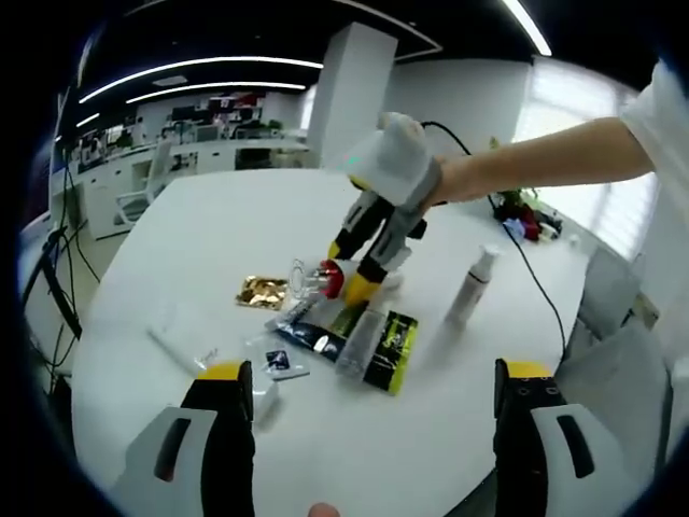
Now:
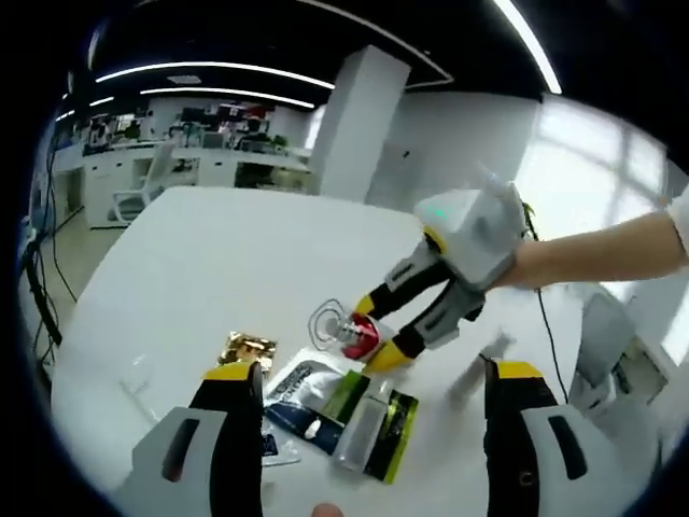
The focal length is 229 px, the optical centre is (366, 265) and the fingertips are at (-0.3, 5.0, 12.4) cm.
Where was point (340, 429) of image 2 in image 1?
[343, 346]
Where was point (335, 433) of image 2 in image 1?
[339, 349]
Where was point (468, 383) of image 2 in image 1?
[463, 304]
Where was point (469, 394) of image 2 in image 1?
[466, 316]
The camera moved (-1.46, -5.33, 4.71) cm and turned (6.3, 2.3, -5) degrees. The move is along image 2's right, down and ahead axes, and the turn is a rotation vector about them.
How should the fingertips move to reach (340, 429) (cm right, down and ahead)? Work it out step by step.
Match in image 1: (343, 346)
Lens distortion: too large to triangulate
Estimated depth ~ 18.4 cm
Right of the camera ~ -2.6 cm
Down from the camera ~ 16.2 cm
From the fingertips = (right, down, depth) - fingertips = (-2.6, 16.2, 18.4) - (-0.3, 5.0, 12.4) = (-2.3, 11.2, 6.0) cm
Would closing now pinch that exact spot? no
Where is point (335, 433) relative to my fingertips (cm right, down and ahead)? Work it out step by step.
Match in image 1: (339, 349)
Lens distortion: too large to triangulate
Estimated depth ~ 17.8 cm
Right of the camera ~ -3.0 cm
Down from the camera ~ 16.4 cm
From the fingertips = (right, down, depth) - fingertips = (-3.0, 16.4, 17.8) - (-0.3, 5.0, 12.4) = (-2.7, 11.4, 5.4) cm
Would closing now pinch that exact spot? no
